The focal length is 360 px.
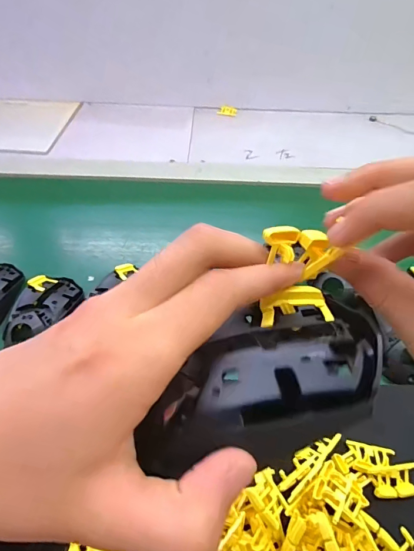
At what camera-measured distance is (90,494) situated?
111 millimetres

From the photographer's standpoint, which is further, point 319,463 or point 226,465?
point 319,463

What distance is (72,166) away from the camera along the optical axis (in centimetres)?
71.8

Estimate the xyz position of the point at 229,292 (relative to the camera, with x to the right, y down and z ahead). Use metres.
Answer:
(0.008, 0.006, 0.134)

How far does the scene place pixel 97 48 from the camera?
0.763m

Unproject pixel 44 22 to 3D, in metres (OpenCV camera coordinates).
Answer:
(-0.338, -0.527, 0.753)

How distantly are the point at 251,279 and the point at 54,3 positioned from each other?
2.784ft

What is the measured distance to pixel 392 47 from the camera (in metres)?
0.762

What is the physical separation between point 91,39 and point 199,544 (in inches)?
35.16

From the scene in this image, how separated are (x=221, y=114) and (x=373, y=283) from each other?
0.751 metres

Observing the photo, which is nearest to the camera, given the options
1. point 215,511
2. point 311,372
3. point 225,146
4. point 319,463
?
point 215,511

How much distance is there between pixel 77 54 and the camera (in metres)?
0.782

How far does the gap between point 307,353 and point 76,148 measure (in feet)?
2.475

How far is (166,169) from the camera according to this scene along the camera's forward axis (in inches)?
26.47

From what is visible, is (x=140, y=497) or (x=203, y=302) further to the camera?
(x=203, y=302)

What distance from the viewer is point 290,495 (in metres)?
0.303

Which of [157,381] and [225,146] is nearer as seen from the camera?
[157,381]

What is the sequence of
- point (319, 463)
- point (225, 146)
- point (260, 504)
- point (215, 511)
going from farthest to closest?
point (225, 146)
point (319, 463)
point (260, 504)
point (215, 511)

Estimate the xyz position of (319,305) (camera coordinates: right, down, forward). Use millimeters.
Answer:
(48, 13, 154)

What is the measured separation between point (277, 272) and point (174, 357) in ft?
0.186

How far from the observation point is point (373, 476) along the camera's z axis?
327mm

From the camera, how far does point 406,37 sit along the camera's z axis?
0.752 metres

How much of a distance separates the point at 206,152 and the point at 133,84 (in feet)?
0.884
